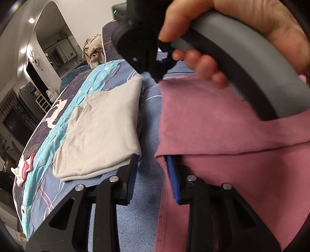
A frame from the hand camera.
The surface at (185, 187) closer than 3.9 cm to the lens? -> no
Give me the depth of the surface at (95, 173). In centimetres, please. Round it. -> Close to 15 cm.
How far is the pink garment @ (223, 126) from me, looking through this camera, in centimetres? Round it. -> Around 12 cm.
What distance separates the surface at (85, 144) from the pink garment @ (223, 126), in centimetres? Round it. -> Approximately 23 cm.
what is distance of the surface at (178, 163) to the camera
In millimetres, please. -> Somewhere near 112 mm.
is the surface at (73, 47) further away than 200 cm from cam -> yes
